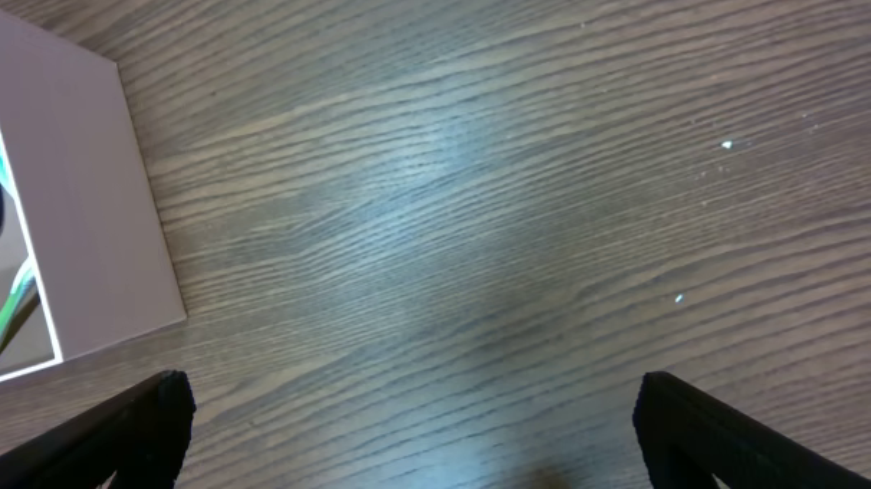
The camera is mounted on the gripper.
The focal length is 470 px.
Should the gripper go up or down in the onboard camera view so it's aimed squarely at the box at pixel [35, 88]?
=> Up.
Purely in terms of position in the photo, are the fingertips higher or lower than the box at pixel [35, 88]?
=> Lower.
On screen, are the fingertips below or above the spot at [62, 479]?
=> Above.
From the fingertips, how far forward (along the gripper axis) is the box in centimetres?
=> Around 18.2 centimeters.
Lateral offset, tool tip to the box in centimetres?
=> Left: 20.0 centimeters.
